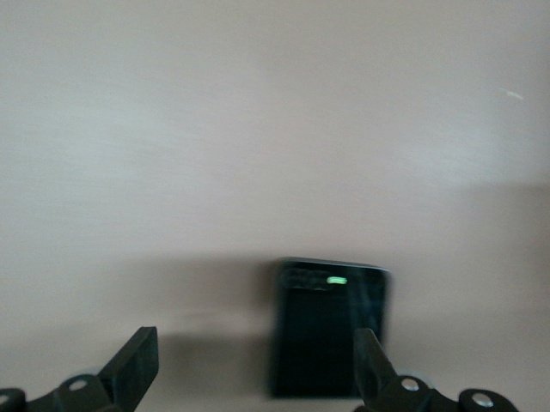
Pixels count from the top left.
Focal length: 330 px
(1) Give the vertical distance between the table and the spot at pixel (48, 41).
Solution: Roughly 0.0cm.
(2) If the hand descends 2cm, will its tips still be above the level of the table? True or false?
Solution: True.
